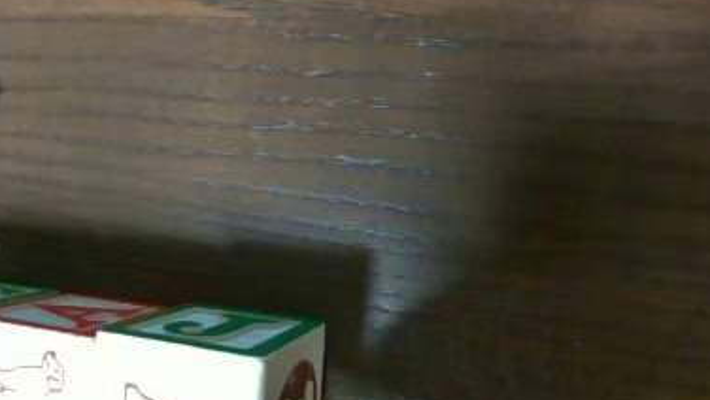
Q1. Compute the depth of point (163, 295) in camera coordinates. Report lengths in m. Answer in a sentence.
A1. It's roughly 0.121 m from the lens.

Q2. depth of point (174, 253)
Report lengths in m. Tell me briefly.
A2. 0.121 m.

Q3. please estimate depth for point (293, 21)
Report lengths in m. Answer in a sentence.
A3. The depth is 0.115 m.

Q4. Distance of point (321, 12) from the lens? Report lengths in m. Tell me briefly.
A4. Depth: 0.113 m.

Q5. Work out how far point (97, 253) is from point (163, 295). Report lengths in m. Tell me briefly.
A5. Around 0.018 m.

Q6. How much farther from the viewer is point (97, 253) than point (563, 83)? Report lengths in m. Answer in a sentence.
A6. My estimate is 0.023 m.

